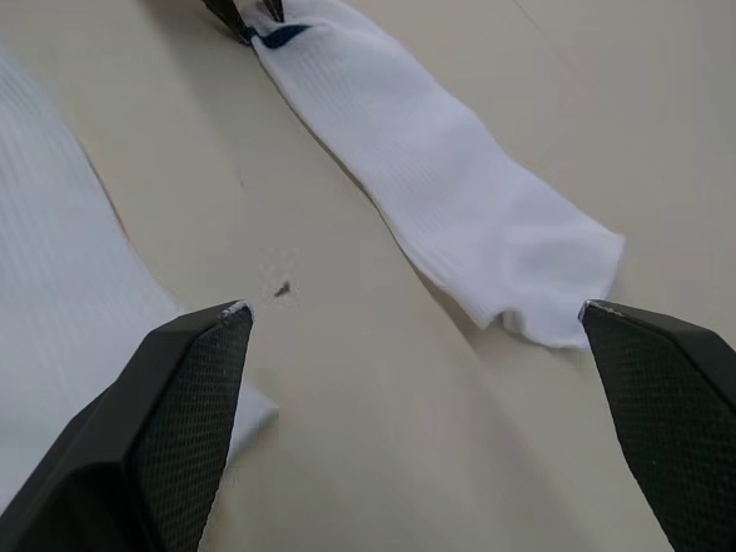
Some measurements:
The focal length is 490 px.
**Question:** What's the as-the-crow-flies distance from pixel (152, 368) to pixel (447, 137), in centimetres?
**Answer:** 18.9 cm

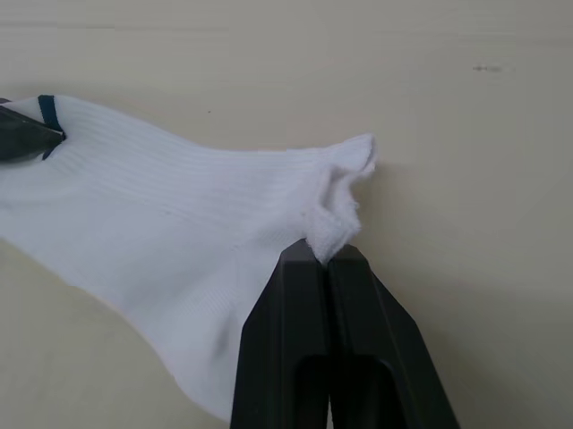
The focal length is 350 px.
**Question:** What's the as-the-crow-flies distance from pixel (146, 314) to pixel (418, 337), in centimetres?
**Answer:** 8.2 cm

